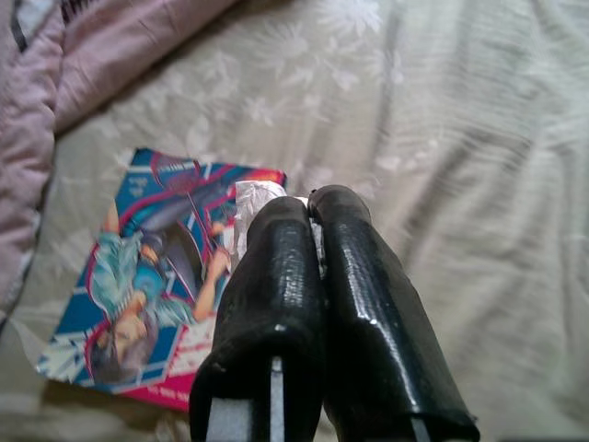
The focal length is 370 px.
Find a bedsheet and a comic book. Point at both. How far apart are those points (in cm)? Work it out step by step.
Bedsheet: pixel (443, 108), depth ≈ 38.5 cm
Comic book: pixel (133, 335), depth ≈ 28.5 cm
Difference in the image plane ≈ 34.9 cm
Depth difference = 38.5 - 28.5 = 10.0 cm
Total distance = √(difference in the image plane² + depth difference²) = √(34.9² + 10.0²) = 36.3 cm
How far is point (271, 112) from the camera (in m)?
0.392
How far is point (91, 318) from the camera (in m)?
0.291
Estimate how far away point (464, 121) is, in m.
0.377
